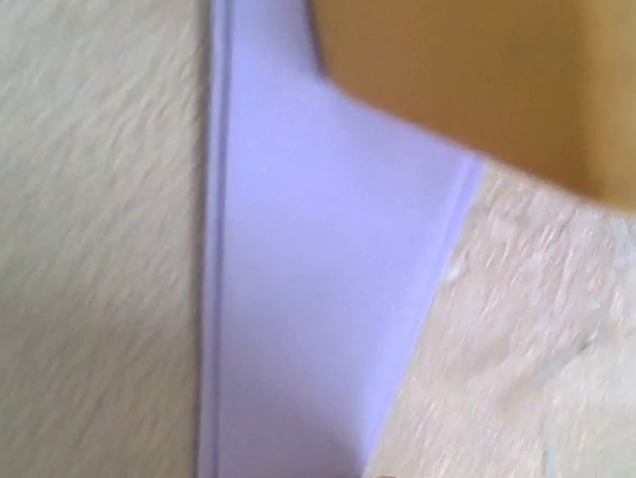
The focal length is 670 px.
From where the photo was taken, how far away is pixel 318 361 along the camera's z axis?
86 mm

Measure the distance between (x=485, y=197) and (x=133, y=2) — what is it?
59 mm

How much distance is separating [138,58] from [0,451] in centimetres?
3.9

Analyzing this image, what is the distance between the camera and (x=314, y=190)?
3.21 inches

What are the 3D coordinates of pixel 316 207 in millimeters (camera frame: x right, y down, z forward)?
(0, -4, 82)

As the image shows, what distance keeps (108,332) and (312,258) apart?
26 mm

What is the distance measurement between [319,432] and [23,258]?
0.04m

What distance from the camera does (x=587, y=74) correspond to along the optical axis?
50mm

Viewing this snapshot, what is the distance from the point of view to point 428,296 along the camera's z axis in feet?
0.32

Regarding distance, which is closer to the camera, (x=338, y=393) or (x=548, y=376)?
(x=338, y=393)

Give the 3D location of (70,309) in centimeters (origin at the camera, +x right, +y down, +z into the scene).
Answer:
(-2.4, 0.7, 6.5)

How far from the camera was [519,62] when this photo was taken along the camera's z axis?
5.5 centimetres

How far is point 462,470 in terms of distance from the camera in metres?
0.11

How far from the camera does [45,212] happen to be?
6.3 centimetres

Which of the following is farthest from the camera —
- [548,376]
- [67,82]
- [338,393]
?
[548,376]

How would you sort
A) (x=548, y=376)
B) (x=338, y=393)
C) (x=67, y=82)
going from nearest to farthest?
1. (x=67, y=82)
2. (x=338, y=393)
3. (x=548, y=376)

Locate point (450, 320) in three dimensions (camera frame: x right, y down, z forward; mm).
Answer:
(21, 12, 101)

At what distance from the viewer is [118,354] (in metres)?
0.07

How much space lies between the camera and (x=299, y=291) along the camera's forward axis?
0.269 ft

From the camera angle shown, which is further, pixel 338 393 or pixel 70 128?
pixel 338 393

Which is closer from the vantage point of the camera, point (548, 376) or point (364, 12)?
point (364, 12)
